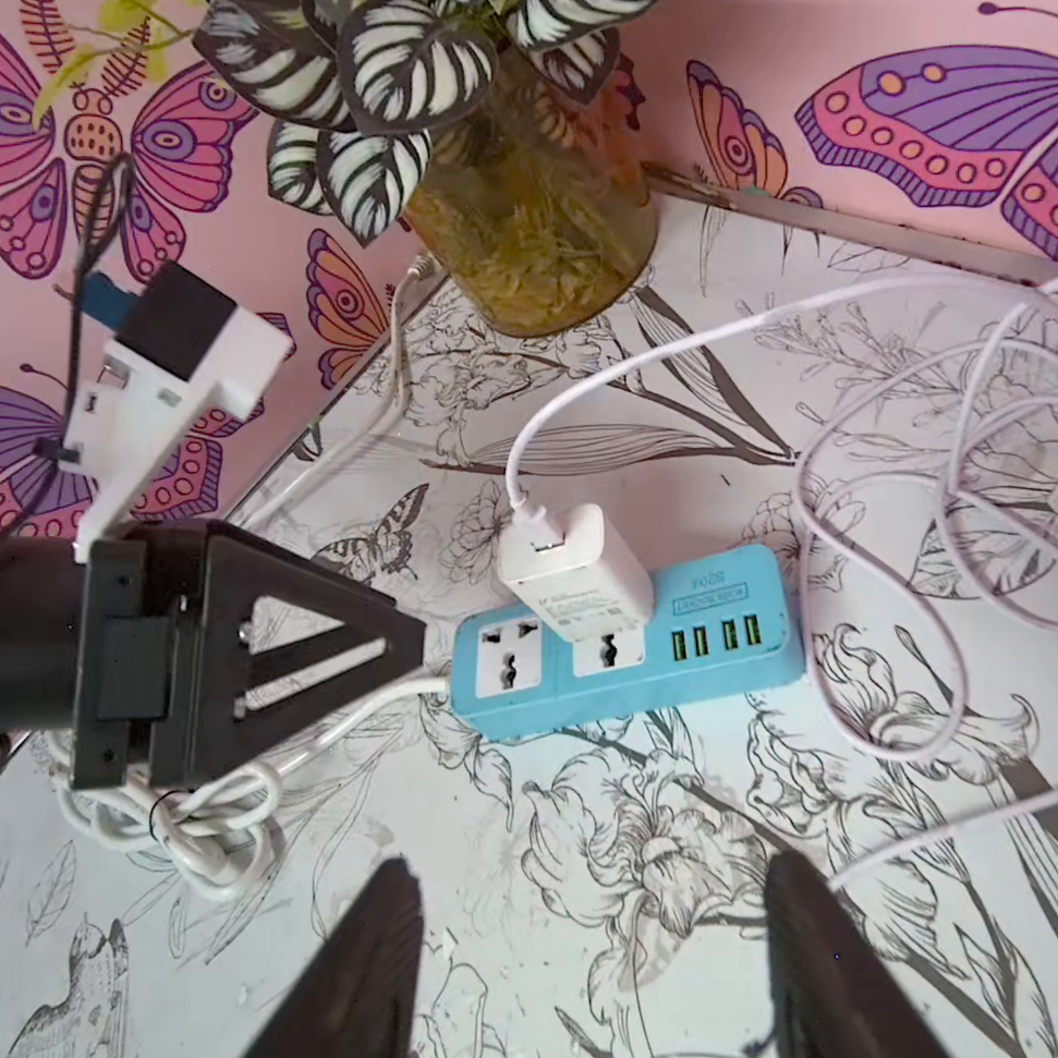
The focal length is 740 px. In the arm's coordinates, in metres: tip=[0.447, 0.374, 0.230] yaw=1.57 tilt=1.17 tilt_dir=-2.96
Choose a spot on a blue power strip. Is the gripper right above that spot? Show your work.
Blue power strip: pixel (719, 644)
Going straight down, the gripper lands at: (842, 1031)
Error right in the image ≈ -0.020 m
Error up in the image ≈ 0.121 m
Image right, in the arm's axes = (cos(yaw), sin(yaw)) = (cos(1.57), sin(1.57)) = (0.001, 1.000)
Image up, in the arm's axes = (-sin(yaw), cos(yaw)) = (-1.000, 0.001)
Move = error right × image right + error up × image up = -0.020 × (0.001, 1.000) + 0.121 × (-1.000, 0.001) = (-0.121, -0.020) m
Target = tip + move = (0.447, 0.374) + (-0.121, -0.020) = (0.326, 0.354) m
Distance to move = √((-0.121)² + (-0.020)²) = 0.123 m
Lined up (within 0.02 m)? 0.123 ≥ 0.02, so no
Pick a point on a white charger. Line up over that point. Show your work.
White charger: pixel (574, 571)
Going straight down, the gripper lands at: (842, 1031)
Error right in the image ≈ -0.060 m
Error up in the image ≈ 0.130 m
Image right, in the arm's axes = (cos(yaw), sin(yaw)) = (cos(1.57), sin(1.57)) = (0.001, 1.000)
Image up, in the arm's axes = (-sin(yaw), cos(yaw)) = (-1.000, 0.001)
Move = error right × image right + error up × image up = -0.060 × (0.001, 1.000) + 0.130 × (-1.000, 0.001) = (-0.130, -0.060) m
Target = tip + move = (0.447, 0.374) + (-0.130, -0.060) = (0.317, 0.314) m
Distance to move = √((-0.130)² + (-0.060)²) = 0.143 m
Lined up before the move (within 0.02 m)? 0.143 ≥ 0.02, so no
